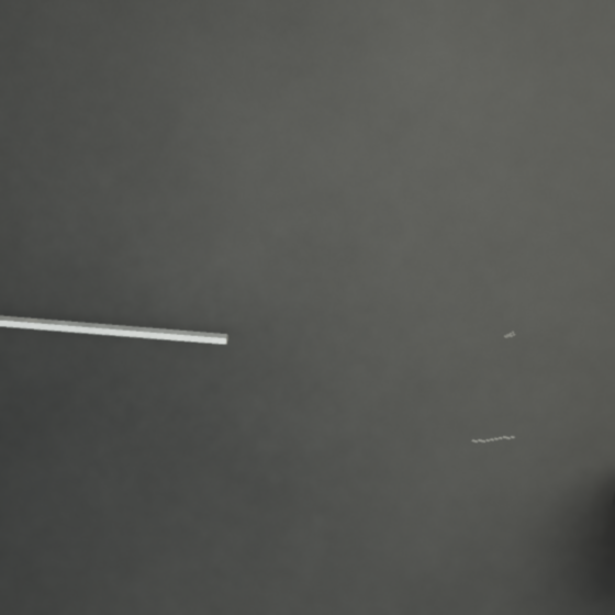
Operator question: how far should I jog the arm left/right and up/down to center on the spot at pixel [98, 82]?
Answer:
left by 0.058 metres, then up by 0.072 metres
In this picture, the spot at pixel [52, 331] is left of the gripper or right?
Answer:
left
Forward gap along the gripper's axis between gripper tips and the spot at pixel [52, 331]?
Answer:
roughly 0.086 metres
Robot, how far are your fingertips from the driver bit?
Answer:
roughly 0.103 metres
